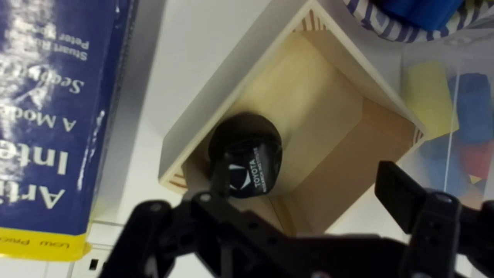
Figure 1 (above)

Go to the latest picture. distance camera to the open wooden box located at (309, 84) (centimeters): 23
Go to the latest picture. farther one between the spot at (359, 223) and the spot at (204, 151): spot at (359, 223)
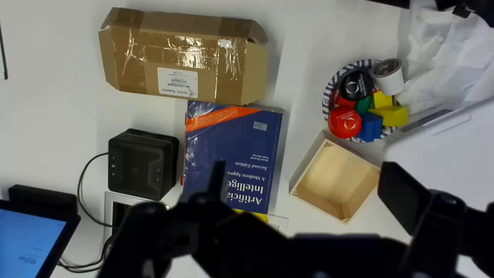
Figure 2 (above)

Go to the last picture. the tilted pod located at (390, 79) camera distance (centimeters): 45
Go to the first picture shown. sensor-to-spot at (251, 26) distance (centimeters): 20
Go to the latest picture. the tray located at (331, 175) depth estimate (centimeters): 59
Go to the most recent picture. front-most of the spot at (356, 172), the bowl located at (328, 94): bowl located at (328, 94)
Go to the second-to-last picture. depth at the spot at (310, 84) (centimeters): 23
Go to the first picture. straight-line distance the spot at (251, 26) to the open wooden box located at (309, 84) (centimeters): 7
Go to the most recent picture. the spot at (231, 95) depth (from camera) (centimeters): 50
